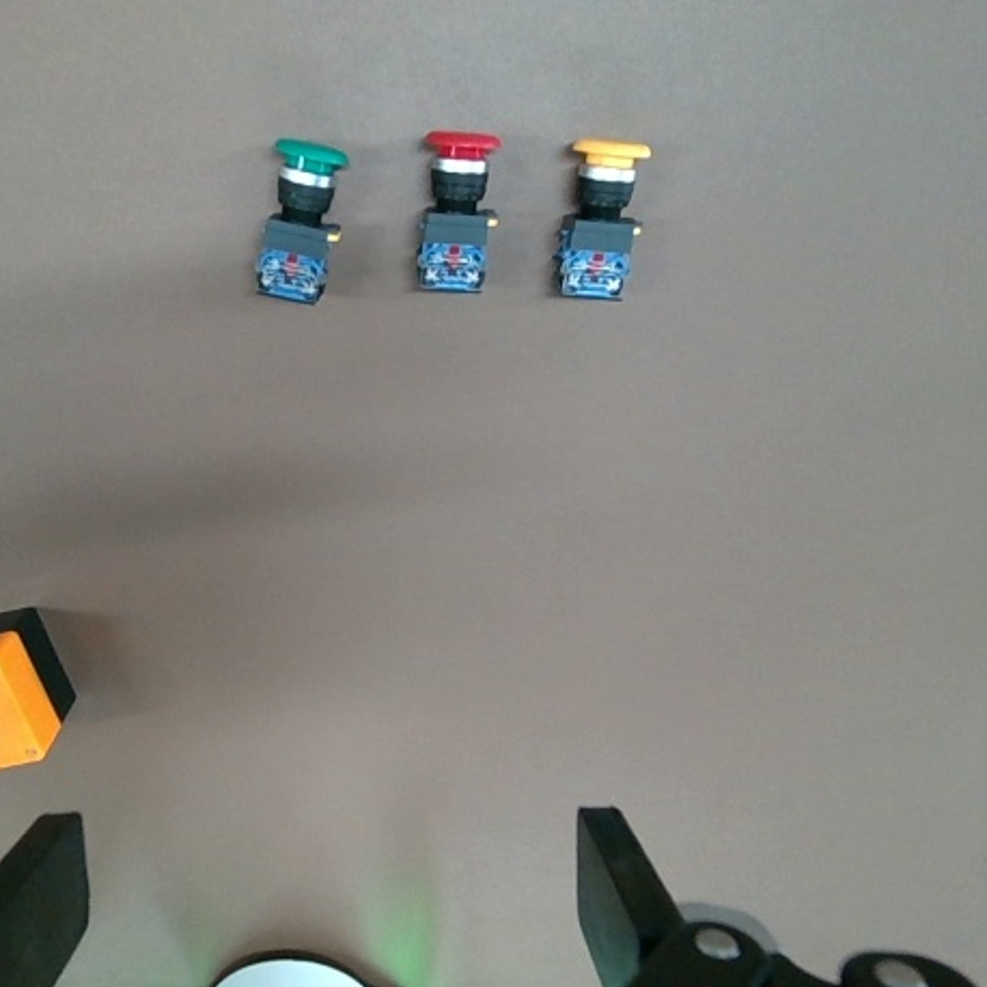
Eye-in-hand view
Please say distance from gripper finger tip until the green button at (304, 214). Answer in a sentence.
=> The gap between the jaw tips and the green button at (304, 214) is about 34.2 centimeters.
